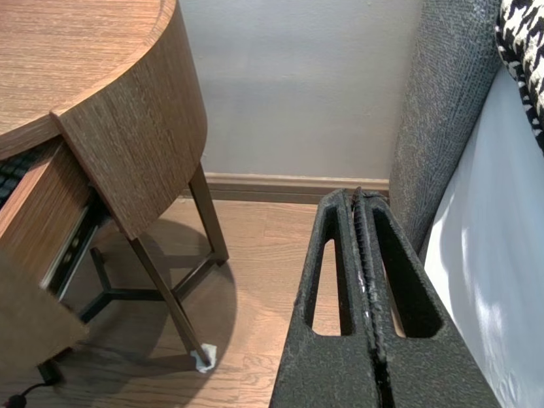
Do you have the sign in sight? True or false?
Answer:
false
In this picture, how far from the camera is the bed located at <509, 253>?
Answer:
Somewhere near 26.7 centimeters.
